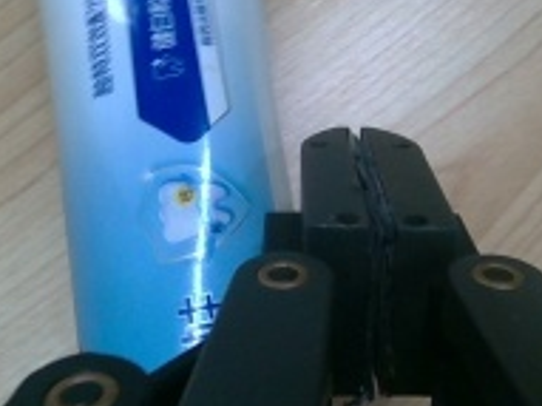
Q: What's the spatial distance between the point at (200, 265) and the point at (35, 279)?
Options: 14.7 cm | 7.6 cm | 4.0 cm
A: 4.0 cm
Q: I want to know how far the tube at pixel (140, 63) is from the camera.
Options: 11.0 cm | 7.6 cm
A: 11.0 cm
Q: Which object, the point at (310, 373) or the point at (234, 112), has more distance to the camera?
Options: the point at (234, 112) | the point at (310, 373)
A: the point at (234, 112)
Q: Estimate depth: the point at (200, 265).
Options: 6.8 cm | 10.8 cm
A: 10.8 cm
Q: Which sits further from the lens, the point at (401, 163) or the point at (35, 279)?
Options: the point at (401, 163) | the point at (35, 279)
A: the point at (35, 279)
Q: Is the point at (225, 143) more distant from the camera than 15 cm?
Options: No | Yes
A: No
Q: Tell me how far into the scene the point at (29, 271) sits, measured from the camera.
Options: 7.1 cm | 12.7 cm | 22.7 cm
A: 12.7 cm
